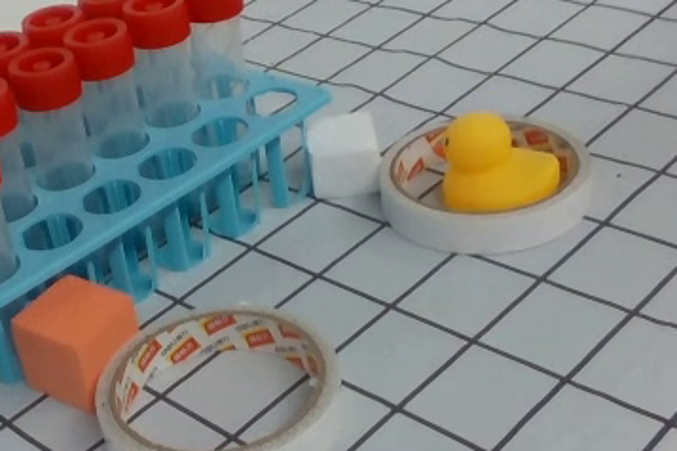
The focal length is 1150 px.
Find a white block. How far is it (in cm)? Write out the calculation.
Position in the image: (342, 141)
Opposite edges: (339, 114), (349, 195)
Size in the image = √((349 - 339)² + (195 - 114)²) = 82 px
Actual size ≈ 4.0 cm
Distance = focal length · actual size / size in the image = 1150 · 4.0 / 82 = 56.1 cm
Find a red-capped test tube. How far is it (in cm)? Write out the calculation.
Position in the image: (101, 46)
Opposite edges: (92, 19), (127, 155)
Size in the image = √((127 - 92)² + (155 - 19)²) = 140 px
Actual size ≈ 6.1 cm
Distance = focal length · actual size / size in the image = 1150 · 6.1 / 140 = 50.1 cm
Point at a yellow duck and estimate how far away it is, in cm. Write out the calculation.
Position in the image: (494, 175)
Opposite edges: (448, 162), (556, 162)
Size in the image = 556 - 448 = 108 px
Actual size ≈ 4.7 cm
Distance = focal length · actual size / size in the image = 1150 · 4.7 / 108 = 50.0 cm
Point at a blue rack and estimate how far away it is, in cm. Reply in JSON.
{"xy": [148, 211], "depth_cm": 47.8}
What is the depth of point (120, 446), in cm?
41.5
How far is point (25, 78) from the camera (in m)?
0.46
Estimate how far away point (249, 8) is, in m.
0.76
